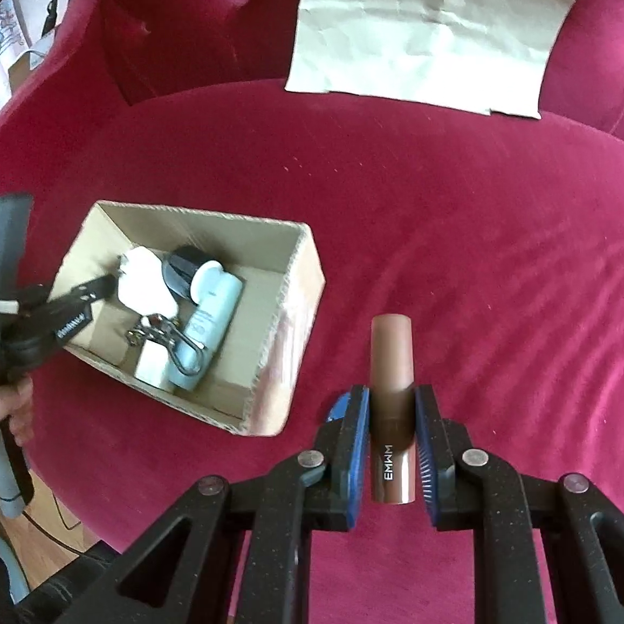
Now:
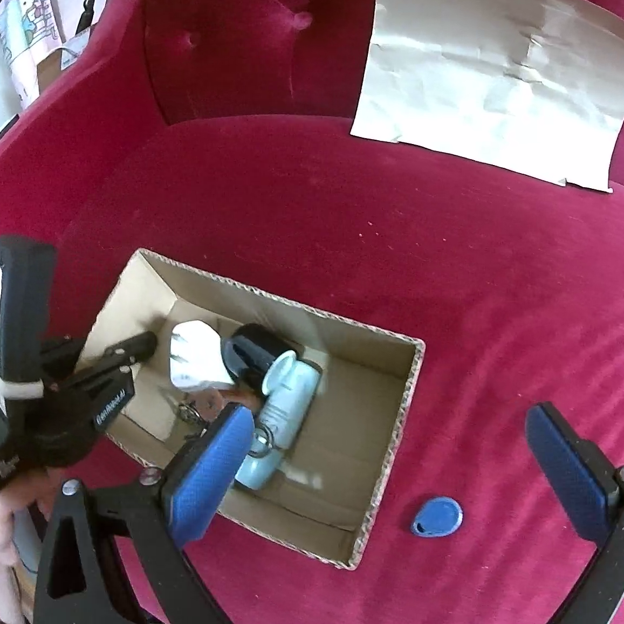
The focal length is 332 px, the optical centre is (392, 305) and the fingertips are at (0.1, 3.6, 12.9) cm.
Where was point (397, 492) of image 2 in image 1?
[312, 387]
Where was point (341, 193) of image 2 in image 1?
[271, 137]
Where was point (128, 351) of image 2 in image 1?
[89, 287]
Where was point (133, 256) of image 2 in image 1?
[92, 208]
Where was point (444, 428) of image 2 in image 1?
[355, 326]
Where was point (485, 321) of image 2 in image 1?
[394, 228]
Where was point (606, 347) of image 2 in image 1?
[528, 250]
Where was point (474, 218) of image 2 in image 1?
[390, 143]
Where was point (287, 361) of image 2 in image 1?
[213, 272]
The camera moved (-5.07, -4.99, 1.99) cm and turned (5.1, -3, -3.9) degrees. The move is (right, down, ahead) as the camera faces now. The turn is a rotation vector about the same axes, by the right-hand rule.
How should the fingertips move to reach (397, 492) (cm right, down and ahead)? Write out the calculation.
Same point in image 1: (312, 387)
Lens distortion: too large to triangulate
Depth by eye ~ 19.0 cm
Right of the camera ~ 0.3 cm
Down from the camera ~ 12.1 cm
Offset = (right, down, depth) - fingertips = (0.3, 12.1, 19.0) - (0.1, 3.6, 12.9) = (0.2, 8.5, 6.1) cm
Between the fingers? no
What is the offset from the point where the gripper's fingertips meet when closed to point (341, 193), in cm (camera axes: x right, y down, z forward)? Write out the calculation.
Same point in image 1: (271, 137)
Lens distortion: too large to triangulate
Depth by eye ~ 30.2 cm
Right of the camera ~ -4.9 cm
Down from the camera ~ -10.7 cm
Offset = (right, down, depth) - fingertips = (-4.9, -10.7, 30.2) - (0.1, 3.6, 12.9) = (-5.0, -14.3, 17.3) cm
Between the fingers? no
